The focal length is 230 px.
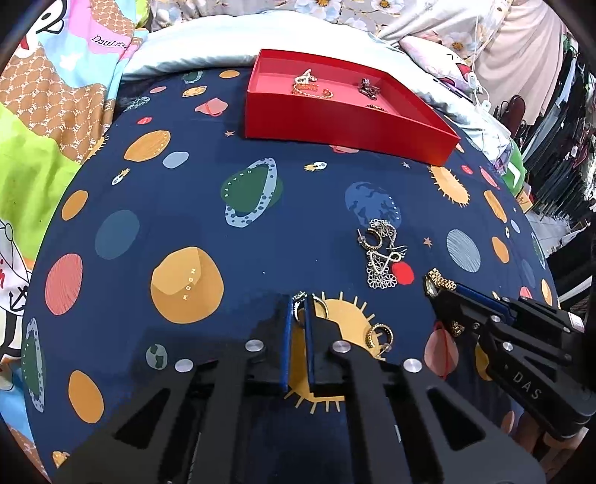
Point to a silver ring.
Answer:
(300, 298)

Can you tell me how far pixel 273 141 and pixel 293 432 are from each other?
0.226 m

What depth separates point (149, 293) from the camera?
0.113m

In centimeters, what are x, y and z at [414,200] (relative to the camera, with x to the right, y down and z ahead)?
(11.1, -4.0, 19.6)

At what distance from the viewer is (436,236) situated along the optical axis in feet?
0.585

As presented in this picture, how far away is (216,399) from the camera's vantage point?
0.050 meters

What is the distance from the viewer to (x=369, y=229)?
0.164 metres

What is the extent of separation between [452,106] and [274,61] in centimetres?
45.4

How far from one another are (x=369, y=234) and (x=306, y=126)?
11.4 cm

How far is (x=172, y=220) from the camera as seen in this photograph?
0.463 feet

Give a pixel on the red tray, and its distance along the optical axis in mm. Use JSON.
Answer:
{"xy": [440, 143], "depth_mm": 208}

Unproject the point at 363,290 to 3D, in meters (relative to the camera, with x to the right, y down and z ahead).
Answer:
(0.041, 0.031, 0.140)

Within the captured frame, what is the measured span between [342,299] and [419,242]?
0.290 ft

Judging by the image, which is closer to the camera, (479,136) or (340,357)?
(340,357)

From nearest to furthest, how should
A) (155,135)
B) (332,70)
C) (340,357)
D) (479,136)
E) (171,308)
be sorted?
(340,357), (171,308), (155,135), (332,70), (479,136)

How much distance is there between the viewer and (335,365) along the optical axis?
7.2 cm

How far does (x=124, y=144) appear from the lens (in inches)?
7.00

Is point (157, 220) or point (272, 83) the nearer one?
point (157, 220)

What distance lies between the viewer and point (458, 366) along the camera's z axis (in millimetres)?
118

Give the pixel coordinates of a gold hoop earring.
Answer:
[378,335]
